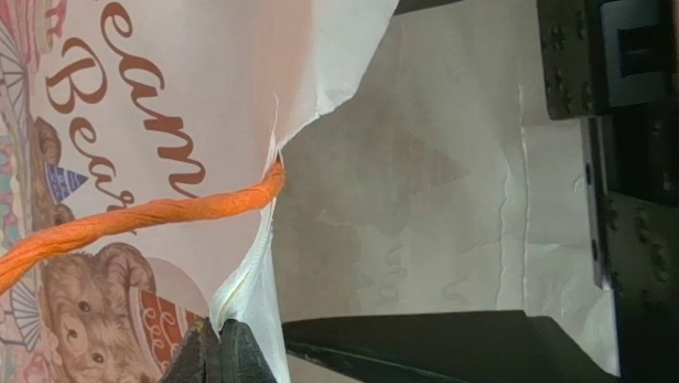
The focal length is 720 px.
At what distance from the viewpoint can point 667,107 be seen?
155mm

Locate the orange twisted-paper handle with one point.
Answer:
[6, 266]

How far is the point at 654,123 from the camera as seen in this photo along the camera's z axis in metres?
0.16

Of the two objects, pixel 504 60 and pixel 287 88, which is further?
pixel 504 60

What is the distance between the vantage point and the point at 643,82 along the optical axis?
15.6 cm

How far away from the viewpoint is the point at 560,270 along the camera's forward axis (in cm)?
23.8

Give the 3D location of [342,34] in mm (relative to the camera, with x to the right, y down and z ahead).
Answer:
(0, -27, 130)

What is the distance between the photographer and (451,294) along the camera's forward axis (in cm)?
26.7

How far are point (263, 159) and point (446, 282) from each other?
0.14 m

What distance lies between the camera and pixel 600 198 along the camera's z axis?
18.3cm

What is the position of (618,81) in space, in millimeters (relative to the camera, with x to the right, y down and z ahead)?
(55, -22, 157)

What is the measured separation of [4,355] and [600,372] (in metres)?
0.23

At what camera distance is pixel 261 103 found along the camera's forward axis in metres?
0.14

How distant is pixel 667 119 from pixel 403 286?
14.3 cm

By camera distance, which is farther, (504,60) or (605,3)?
(504,60)

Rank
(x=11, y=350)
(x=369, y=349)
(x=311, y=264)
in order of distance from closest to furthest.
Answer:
(x=369, y=349)
(x=11, y=350)
(x=311, y=264)

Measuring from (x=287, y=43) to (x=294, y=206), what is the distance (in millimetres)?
196

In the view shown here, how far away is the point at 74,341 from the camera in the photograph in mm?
226
